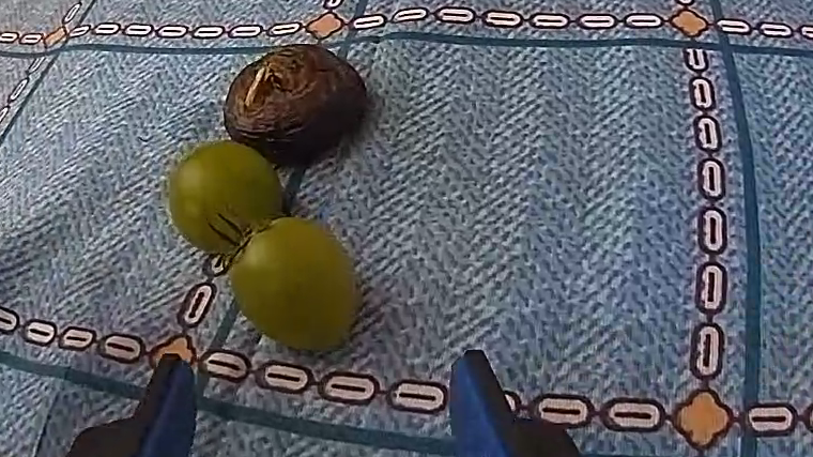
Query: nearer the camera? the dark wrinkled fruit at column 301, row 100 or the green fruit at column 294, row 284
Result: Looks like the green fruit.
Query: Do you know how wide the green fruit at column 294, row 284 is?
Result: About 26 mm across.
